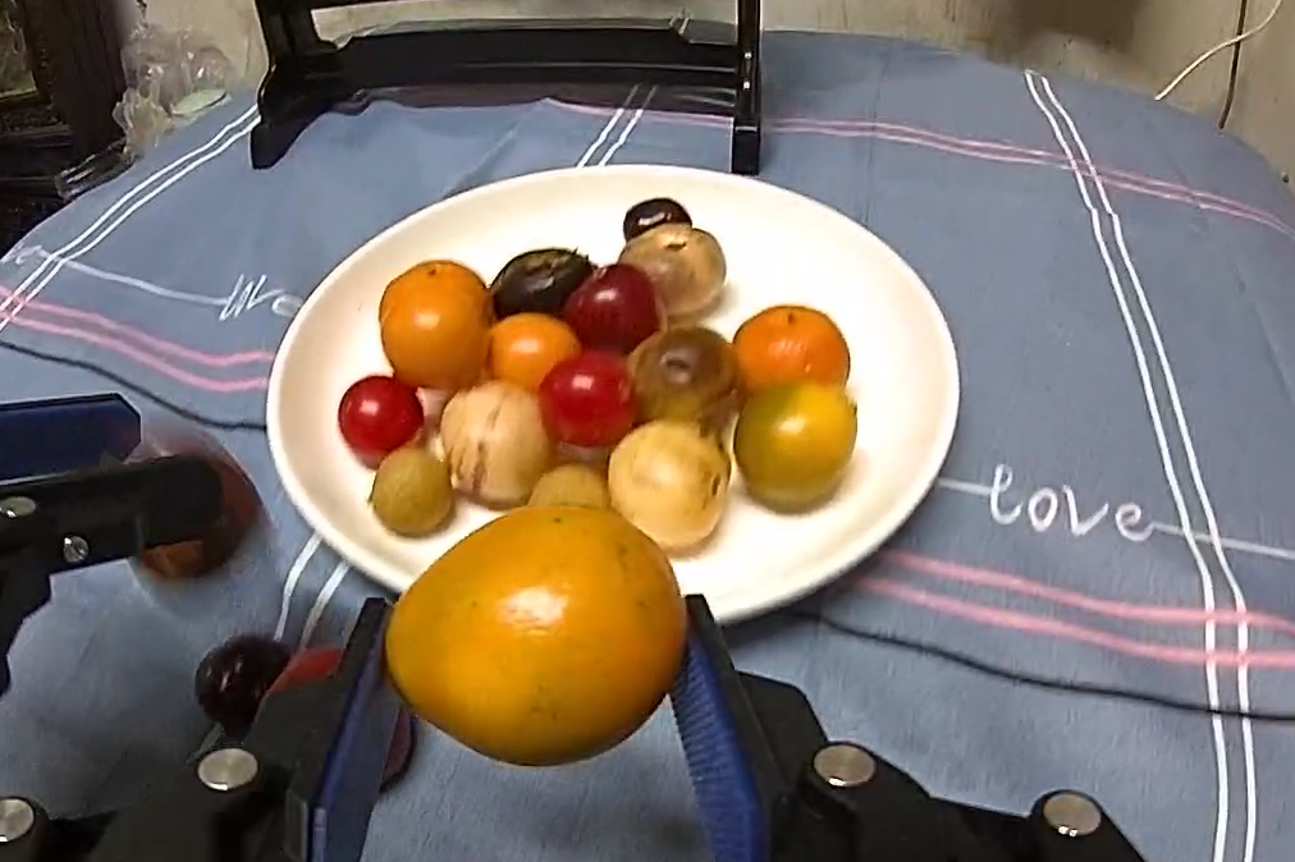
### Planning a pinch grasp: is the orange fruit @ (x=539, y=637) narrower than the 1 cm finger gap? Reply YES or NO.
NO

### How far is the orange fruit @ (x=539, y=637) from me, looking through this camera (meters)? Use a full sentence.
The distance between the lens and the orange fruit @ (x=539, y=637) is 0.094 m.

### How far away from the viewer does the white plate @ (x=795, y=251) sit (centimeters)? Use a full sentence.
The camera sees the white plate @ (x=795, y=251) at a depth of 33.1 cm.

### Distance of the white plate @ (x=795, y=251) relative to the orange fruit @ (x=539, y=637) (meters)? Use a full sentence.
The vector from the orange fruit @ (x=539, y=637) to the white plate @ (x=795, y=251) has a length of 0.282 m.

